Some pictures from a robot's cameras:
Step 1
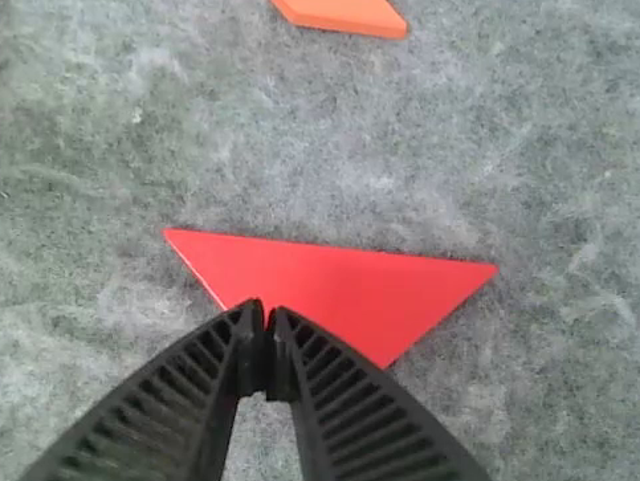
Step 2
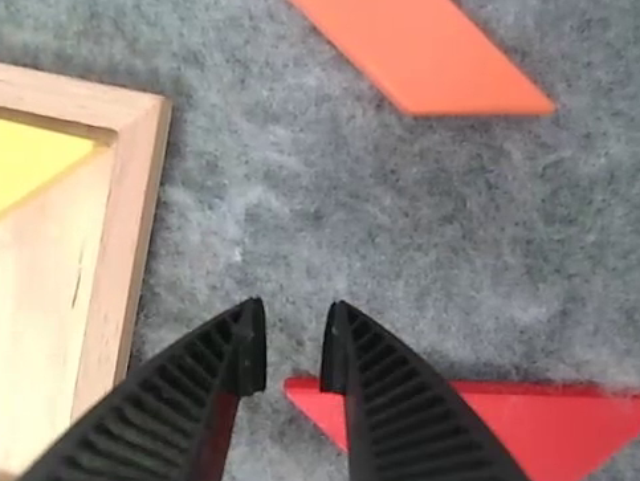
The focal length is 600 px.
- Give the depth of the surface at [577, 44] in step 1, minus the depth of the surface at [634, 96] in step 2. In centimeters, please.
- 4.5cm
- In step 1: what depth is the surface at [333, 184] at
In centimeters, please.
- 17.9cm
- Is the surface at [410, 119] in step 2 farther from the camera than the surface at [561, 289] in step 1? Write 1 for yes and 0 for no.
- 0
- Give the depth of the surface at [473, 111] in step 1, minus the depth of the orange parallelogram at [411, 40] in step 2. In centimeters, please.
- 4.5cm
